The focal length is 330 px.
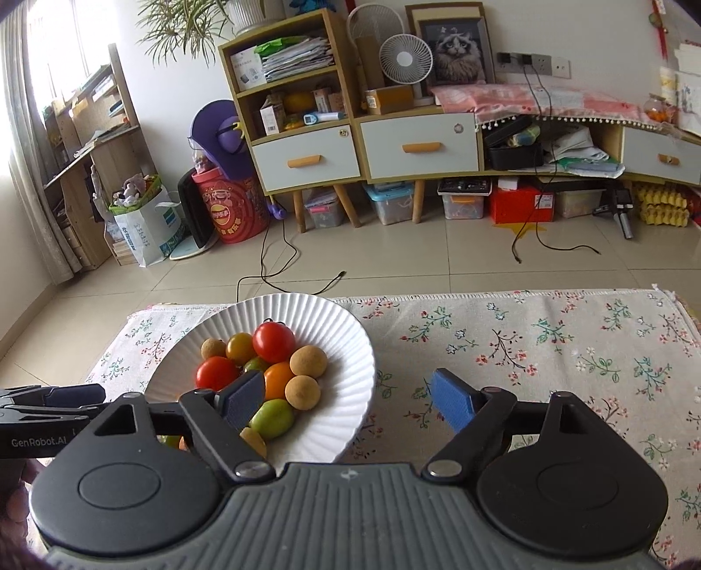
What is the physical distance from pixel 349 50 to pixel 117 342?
1.030 meters

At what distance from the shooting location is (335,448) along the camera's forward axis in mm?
178

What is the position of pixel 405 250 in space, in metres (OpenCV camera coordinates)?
(0.182, -0.147, 1.001)

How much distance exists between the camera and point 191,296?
1.090 meters

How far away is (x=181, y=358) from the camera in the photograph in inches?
10.97

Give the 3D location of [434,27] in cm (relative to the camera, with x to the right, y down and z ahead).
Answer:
(30.2, -93.6, 80.9)

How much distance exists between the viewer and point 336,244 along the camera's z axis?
1113 millimetres

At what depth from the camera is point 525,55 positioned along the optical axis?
2.582 feet

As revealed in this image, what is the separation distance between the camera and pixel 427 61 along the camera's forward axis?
80.6 centimetres

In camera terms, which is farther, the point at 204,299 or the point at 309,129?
the point at 204,299

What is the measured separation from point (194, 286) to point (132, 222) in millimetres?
531

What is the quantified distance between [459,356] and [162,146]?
5.510 feet

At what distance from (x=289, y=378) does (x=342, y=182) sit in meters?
0.914

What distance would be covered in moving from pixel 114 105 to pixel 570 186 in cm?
215.1

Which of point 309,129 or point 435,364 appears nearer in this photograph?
point 435,364

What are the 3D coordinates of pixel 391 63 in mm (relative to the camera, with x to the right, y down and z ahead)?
(143, -754, 847)

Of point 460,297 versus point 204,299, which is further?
point 204,299

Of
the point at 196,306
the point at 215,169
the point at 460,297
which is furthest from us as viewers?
the point at 215,169

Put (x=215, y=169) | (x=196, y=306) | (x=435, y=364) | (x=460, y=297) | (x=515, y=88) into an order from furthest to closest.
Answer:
(x=215, y=169), (x=515, y=88), (x=196, y=306), (x=460, y=297), (x=435, y=364)

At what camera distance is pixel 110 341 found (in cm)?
99.9

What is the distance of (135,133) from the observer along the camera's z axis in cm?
129.3

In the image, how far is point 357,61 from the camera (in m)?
0.877

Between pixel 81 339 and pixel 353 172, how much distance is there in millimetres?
1320
